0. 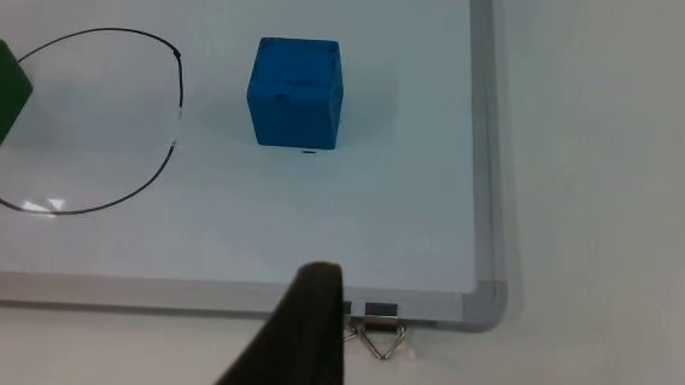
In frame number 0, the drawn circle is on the left.
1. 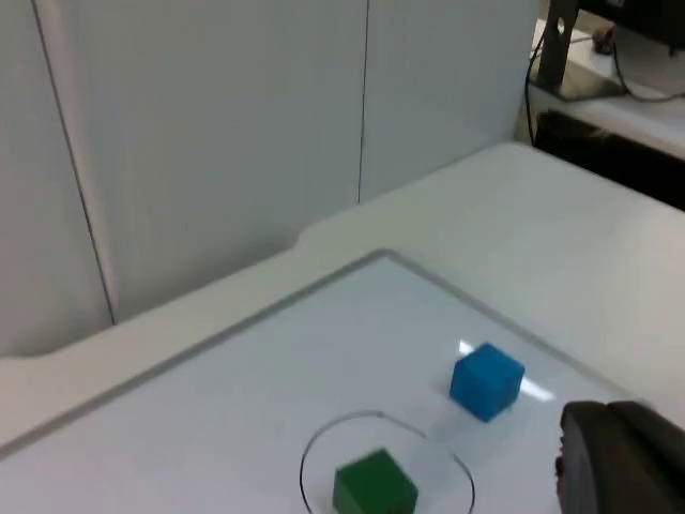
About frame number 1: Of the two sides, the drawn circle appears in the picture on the right.
